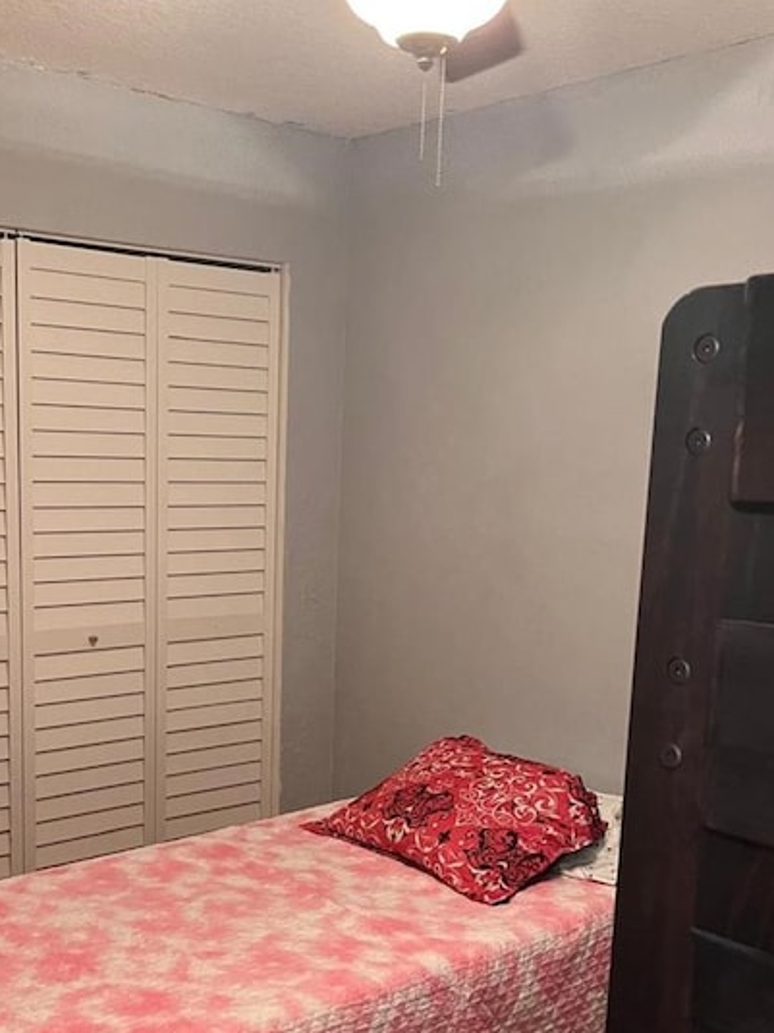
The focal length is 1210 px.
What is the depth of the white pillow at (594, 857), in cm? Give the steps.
Endpoints: (605, 793), (586, 882)
True size ≈ 21.7 cm
Size in the image = sqrt((605 - 586)^2 + (882 - 793)^2) = 91 px
Depth = focal length * true size / size in the image = 1210 * 21.7 / 91 = 288.5 cm
